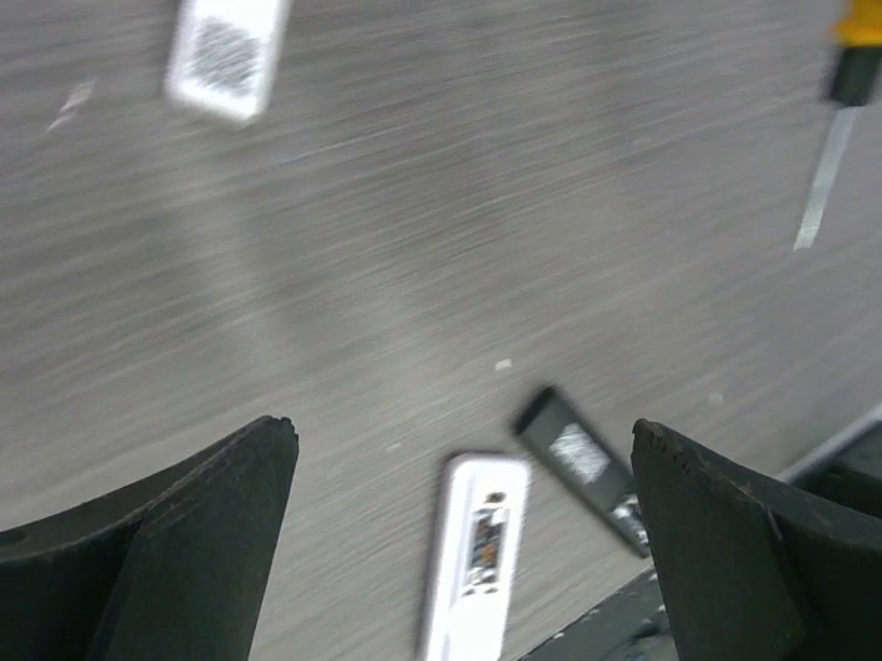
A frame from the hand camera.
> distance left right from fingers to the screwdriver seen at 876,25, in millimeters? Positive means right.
+106
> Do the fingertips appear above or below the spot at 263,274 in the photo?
below
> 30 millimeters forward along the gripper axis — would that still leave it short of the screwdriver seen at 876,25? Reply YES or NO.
YES
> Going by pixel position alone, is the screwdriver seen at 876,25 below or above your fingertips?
above
